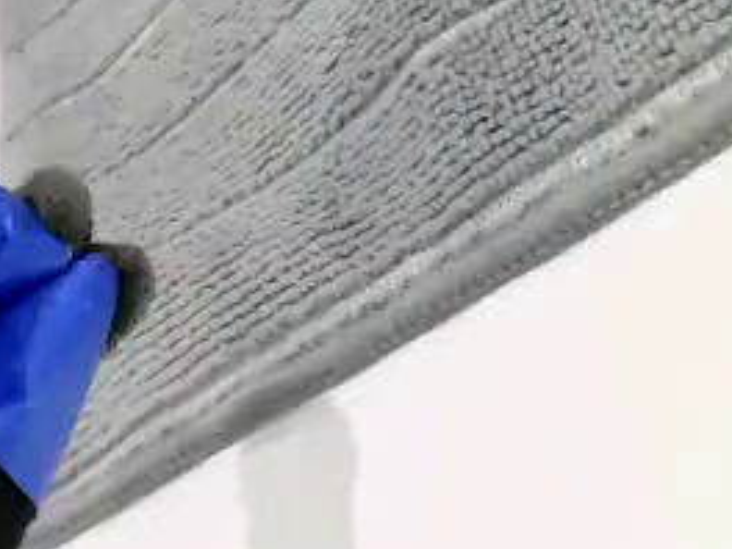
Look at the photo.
<question>Estimate the true distance between the spot at pixel (228,492) and the spot at pixel (117,167). Give it in m. Round it. Tell me briefly.</question>
<answer>Around 0.06 m.</answer>
<question>From the camera, how far is the spot at pixel (228,492) in m? Round it. Answer in a sentence.</question>
<answer>I'd estimate 0.17 m.</answer>
<question>What depth does the camera see the spot at pixel (386,314) at in m? Round it. Answer in a sentence.</question>
<answer>Its depth is about 0.16 m.</answer>
<question>So how far away from us is the spot at pixel (686,386) in this picture in m? Round it. Tell me briefly.</question>
<answer>Looks like 0.13 m.</answer>
<question>Is the camera closer to the spot at pixel (117,167) than to the spot at pixel (275,478)?</question>
<answer>No</answer>
<question>Does the camera see the spot at pixel (300,334) at a greater distance than the spot at pixel (51,145)?</question>
<answer>No</answer>
